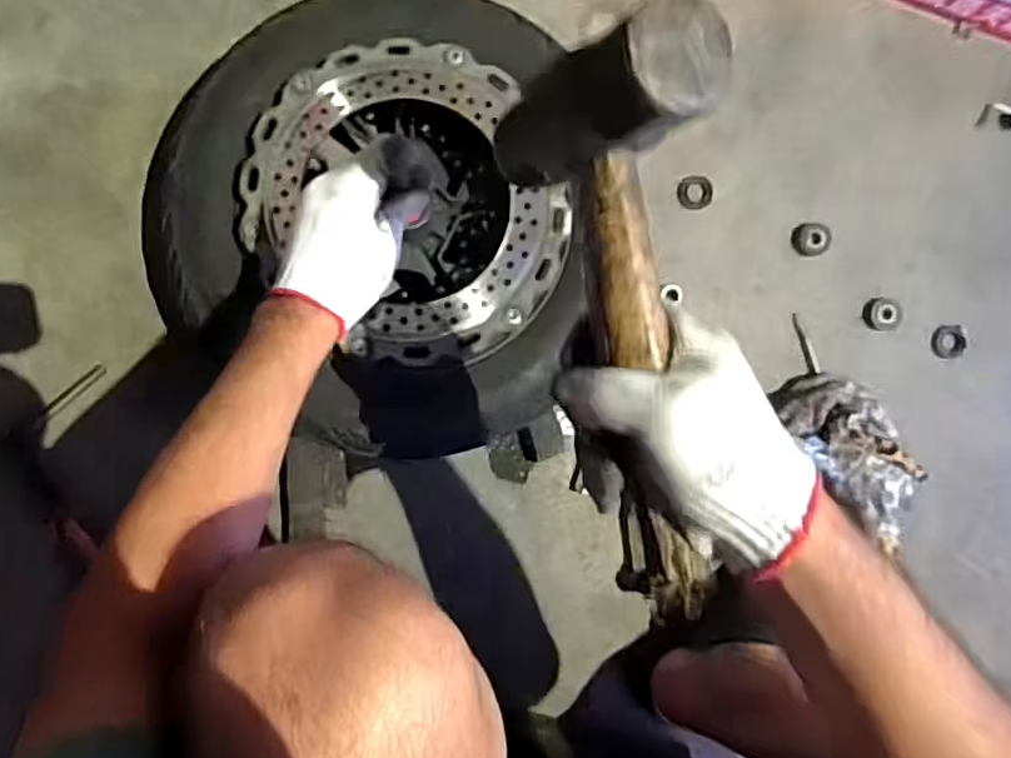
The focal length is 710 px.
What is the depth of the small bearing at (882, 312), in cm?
69.1
